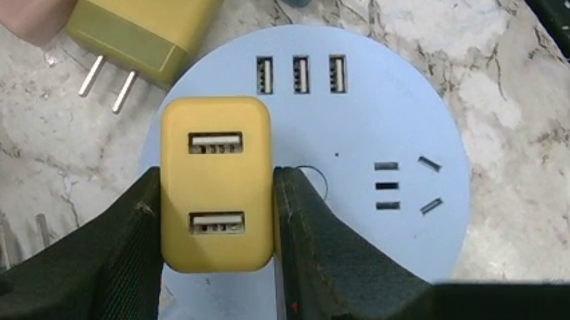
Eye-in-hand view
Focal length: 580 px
approx. length of the yellow plug at <217, 176>: 4 cm.
the yellow plug at <217, 176> distance from lens: 13 cm.
